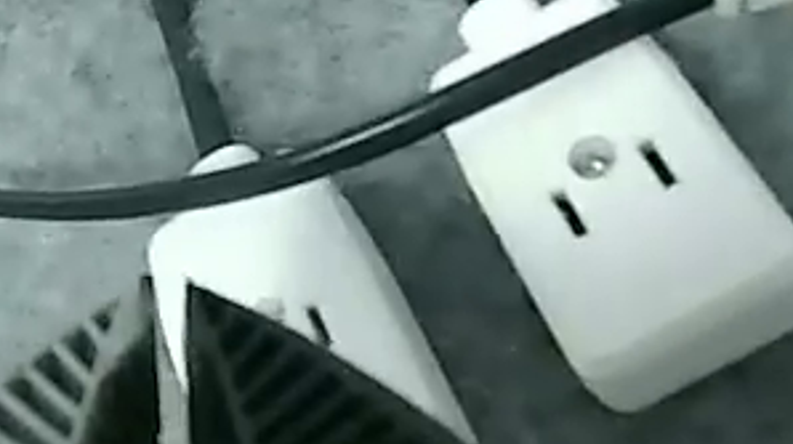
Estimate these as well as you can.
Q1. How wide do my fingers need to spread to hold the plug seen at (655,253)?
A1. About 3.0 centimeters.

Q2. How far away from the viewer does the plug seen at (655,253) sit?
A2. About 14.2 centimeters.

